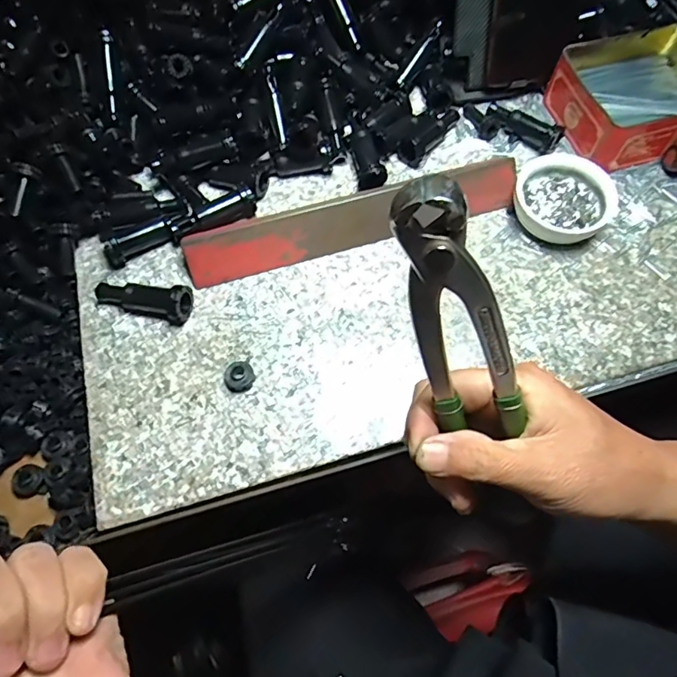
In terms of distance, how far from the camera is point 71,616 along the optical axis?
0.660 ft

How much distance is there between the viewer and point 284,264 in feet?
1.27

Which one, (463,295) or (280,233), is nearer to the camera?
(463,295)

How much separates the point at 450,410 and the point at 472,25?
0.34 m

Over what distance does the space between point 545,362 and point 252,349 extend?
20.3cm

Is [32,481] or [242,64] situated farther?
[242,64]

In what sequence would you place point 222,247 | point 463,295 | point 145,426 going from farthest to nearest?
point 222,247 > point 145,426 > point 463,295

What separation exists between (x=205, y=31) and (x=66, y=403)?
1.025 feet

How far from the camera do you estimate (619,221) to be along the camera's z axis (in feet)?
1.31

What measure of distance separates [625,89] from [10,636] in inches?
21.79

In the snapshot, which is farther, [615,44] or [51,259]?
[615,44]

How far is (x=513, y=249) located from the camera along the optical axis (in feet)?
1.28

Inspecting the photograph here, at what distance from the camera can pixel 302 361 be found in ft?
1.16

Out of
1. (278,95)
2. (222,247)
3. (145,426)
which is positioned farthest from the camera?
(278,95)

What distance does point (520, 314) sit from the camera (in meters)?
0.37

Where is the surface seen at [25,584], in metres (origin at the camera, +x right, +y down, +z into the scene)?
(-0.119, 0.094, 0.199)

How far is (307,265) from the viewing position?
1.275 feet

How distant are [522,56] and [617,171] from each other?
176 mm

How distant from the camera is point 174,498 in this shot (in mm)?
316

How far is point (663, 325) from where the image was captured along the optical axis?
36.1 centimetres

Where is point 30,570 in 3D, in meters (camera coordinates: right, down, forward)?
(-0.120, 0.090, 0.203)

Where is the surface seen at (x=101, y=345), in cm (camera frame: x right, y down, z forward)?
(-16.5, 0.5, 36.2)

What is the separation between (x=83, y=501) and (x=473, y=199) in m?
0.35
